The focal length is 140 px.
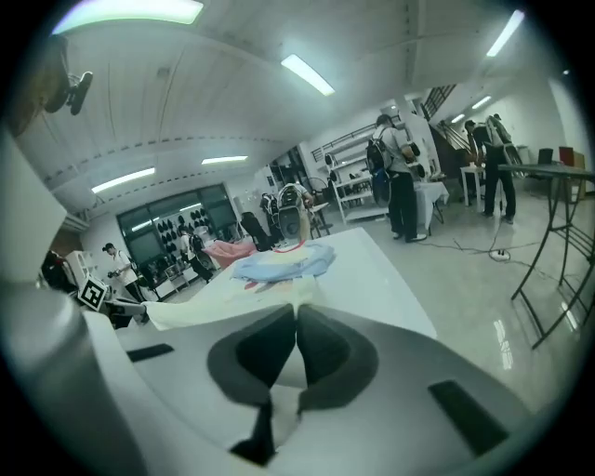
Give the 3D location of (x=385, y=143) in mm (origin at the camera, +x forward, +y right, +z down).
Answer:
(1285, 1021, -1060)

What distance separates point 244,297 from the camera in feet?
1.354

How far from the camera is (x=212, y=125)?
1867 millimetres

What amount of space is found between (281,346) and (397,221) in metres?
2.201

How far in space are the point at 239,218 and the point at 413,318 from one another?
503.1cm

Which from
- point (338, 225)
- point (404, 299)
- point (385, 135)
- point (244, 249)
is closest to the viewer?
point (404, 299)

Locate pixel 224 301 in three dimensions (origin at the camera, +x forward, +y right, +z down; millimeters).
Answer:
(430, -251, 231)

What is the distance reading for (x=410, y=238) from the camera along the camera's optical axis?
159.7 cm

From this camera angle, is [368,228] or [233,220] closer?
[368,228]

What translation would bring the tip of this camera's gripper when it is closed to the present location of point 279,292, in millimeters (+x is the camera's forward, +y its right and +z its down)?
(272, -42, 108)

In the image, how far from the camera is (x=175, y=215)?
10.769 ft

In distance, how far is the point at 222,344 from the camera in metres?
0.060

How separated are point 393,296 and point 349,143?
3349 millimetres

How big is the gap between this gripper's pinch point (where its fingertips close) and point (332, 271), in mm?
325

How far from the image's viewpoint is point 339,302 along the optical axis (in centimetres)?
27.7

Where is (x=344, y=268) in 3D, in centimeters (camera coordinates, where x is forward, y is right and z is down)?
(40.1, 14.3, 9.8)

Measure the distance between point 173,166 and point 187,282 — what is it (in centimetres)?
285.2

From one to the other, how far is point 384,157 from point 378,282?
168.7 cm

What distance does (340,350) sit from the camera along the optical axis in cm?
6.2

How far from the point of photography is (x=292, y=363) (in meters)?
0.179

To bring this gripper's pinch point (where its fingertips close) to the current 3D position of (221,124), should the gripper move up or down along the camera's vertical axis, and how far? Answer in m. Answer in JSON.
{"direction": "up", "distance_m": 2.072}

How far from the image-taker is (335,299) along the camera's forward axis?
11.36 inches

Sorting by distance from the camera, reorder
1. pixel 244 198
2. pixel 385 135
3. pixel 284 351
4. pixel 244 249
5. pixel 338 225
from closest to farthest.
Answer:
pixel 284 351 → pixel 385 135 → pixel 244 249 → pixel 338 225 → pixel 244 198

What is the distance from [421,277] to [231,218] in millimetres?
5121

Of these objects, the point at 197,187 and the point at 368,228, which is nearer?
the point at 368,228

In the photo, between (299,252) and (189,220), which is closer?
(299,252)

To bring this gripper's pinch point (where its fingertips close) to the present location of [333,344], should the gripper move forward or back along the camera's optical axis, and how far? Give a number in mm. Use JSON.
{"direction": "back", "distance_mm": 39}
